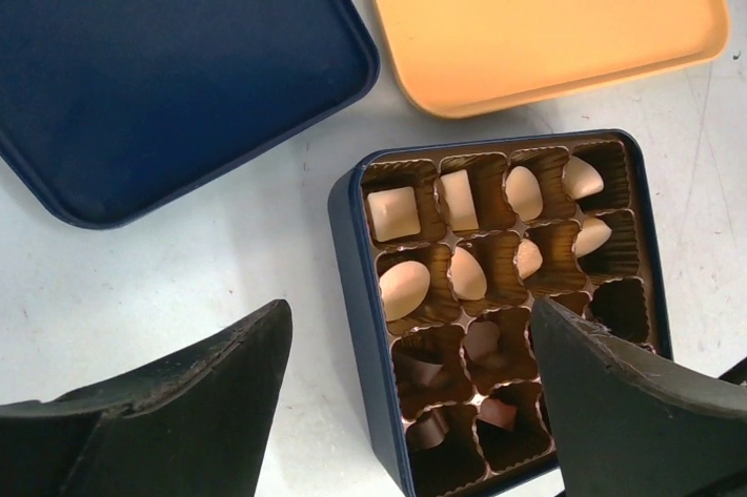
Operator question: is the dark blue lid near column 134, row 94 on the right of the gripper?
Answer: No.
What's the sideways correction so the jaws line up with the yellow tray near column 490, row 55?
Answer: 5.2 cm right.
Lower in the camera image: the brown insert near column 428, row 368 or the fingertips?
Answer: The brown insert near column 428, row 368.
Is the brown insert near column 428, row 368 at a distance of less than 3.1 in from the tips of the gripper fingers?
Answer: No.
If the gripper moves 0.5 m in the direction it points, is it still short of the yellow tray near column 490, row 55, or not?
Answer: No.
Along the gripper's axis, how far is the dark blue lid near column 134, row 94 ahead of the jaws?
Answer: 12.4 cm.
